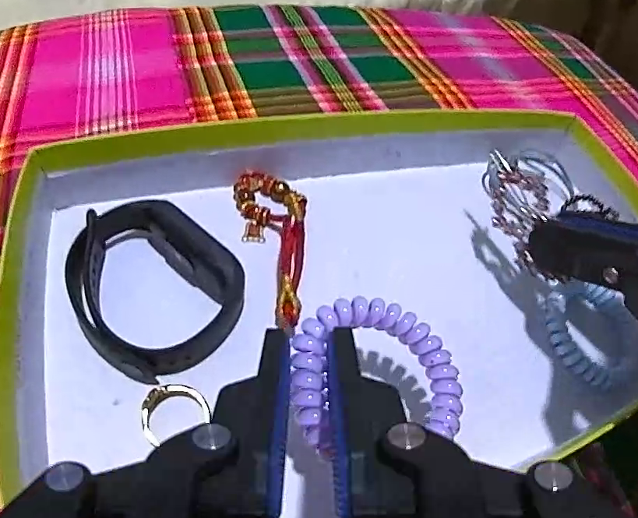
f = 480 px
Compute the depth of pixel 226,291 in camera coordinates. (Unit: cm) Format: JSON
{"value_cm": 15.5}
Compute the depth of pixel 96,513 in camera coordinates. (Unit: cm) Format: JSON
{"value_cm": 6.5}
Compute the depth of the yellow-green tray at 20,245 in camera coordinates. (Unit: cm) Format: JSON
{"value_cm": 13.9}
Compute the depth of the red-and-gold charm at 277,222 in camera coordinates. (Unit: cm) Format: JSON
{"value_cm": 19.0}
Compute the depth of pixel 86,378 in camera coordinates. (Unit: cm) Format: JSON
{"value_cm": 14.0}
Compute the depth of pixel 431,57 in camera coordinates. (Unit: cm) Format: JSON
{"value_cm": 31.7}
